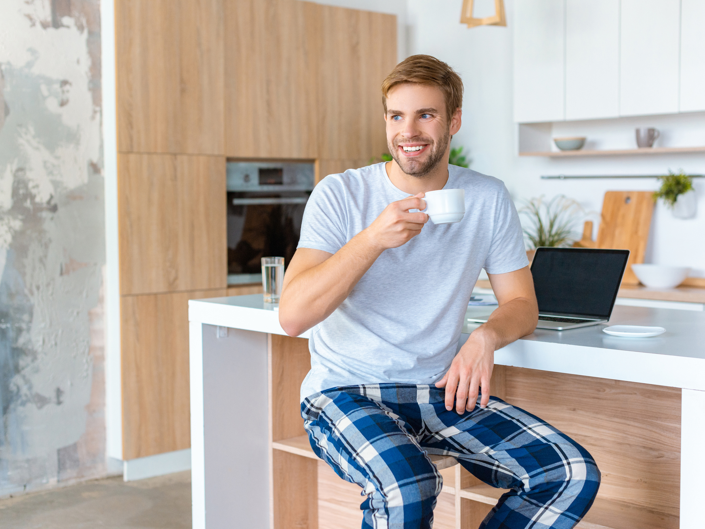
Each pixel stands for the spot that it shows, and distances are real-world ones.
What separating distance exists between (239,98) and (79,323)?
53.3 inches

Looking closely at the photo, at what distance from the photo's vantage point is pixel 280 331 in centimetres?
208

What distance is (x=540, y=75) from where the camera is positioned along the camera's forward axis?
4.14 metres

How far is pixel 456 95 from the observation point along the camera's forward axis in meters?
1.75

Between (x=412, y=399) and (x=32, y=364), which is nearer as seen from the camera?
(x=412, y=399)

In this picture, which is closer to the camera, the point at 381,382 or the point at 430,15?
the point at 381,382

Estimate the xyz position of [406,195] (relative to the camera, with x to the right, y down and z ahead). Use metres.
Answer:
(0.12, -0.15, 1.74)

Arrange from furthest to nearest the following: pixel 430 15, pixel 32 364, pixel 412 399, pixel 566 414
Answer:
1. pixel 430 15
2. pixel 32 364
3. pixel 566 414
4. pixel 412 399

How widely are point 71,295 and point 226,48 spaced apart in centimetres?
142

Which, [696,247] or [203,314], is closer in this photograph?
[203,314]

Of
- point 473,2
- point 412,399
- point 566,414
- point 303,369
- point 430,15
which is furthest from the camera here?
point 430,15

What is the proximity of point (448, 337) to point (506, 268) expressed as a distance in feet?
0.75

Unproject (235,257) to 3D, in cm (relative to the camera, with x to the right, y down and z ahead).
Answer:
(-60, -3, 401)

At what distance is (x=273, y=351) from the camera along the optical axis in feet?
7.95

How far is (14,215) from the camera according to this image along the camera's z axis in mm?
3391

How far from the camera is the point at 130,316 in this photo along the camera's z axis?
3.59 metres

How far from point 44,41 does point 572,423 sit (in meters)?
2.80

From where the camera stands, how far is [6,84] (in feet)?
11.0

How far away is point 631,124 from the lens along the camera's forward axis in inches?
162

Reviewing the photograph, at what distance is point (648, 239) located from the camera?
4079 mm

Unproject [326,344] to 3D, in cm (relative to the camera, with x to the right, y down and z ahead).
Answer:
(-6, 18, 176)

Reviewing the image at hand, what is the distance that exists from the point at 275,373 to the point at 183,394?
1486 mm

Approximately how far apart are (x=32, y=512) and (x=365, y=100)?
271 centimetres
